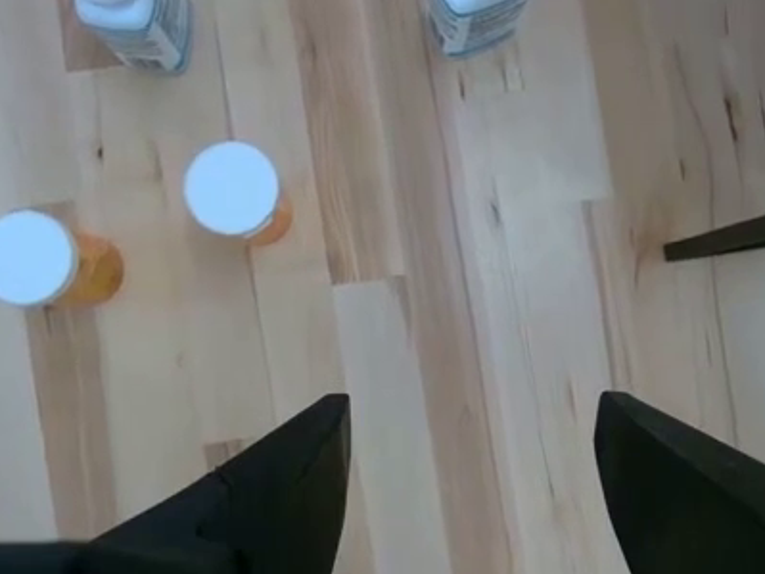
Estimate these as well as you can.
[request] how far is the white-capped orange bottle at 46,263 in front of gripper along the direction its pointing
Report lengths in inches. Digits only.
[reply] 7.4
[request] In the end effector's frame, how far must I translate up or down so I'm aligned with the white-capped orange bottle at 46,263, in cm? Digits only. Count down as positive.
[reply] 2.4
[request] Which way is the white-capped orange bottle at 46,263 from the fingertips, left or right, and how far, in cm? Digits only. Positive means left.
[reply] 18.7
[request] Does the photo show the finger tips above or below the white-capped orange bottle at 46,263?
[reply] below
